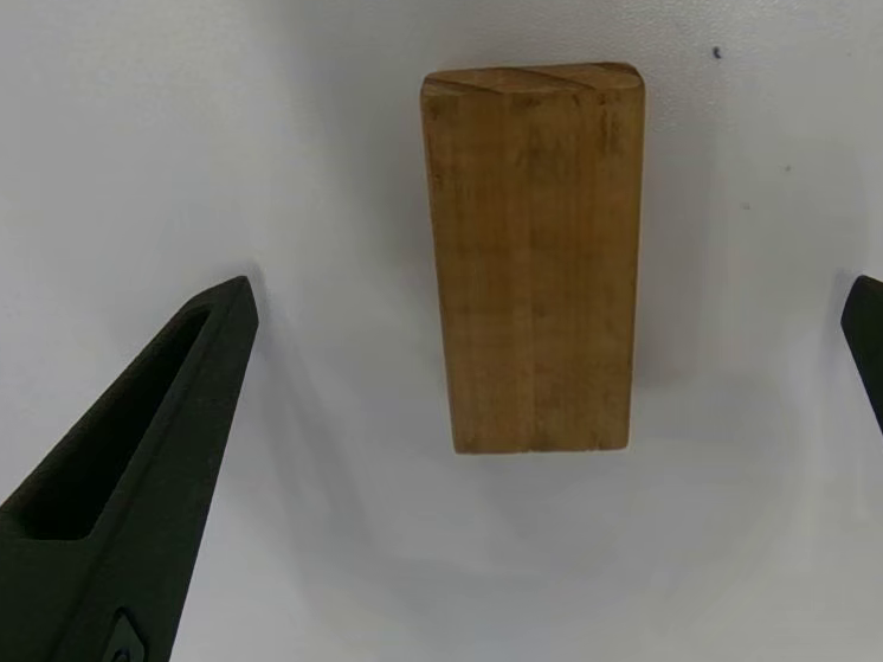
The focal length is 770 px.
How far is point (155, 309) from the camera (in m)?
0.19
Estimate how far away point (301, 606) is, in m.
0.24
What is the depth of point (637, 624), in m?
0.24
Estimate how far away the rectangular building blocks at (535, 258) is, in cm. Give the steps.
Physical span ≈ 3.9 cm
Edge pixels: (436, 263), (638, 254)
Span in pixels = √((638 − 436)² + (263 − 254)²) = 202 px
Depth = focal length × physical span / span in pixels = 770 × 3.9 / 202 = 14.9 cm
